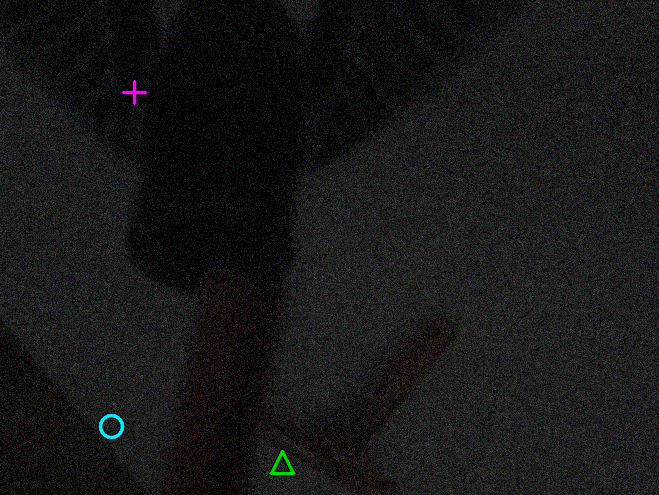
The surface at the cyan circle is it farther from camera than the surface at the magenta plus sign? Yep
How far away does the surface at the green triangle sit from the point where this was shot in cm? About 21.5 cm
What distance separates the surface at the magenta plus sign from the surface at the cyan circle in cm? About 19.2 cm
